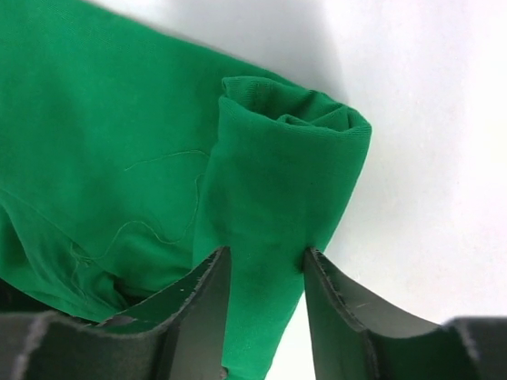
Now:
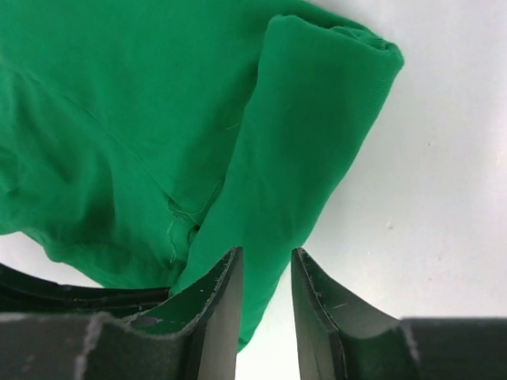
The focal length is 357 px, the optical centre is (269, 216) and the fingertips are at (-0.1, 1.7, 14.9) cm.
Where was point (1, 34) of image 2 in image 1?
out of view
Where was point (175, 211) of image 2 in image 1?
[79, 256]
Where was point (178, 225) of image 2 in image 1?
[82, 271]
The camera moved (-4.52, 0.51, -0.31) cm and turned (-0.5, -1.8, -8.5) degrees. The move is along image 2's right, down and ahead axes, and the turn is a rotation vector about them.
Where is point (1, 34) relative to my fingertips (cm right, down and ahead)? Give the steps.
Match in image 1: out of view, so can't triangulate
Estimated depth ≈ 18.8 cm
Right of the camera ≈ -14.3 cm
Down from the camera ≈ -9.7 cm
Offset = (right, down, depth) - fingertips = (-14.3, -9.7, 18.8) - (-0.1, 1.7, 14.9) = (-14.2, -11.4, 3.9) cm
Between the fingers? no
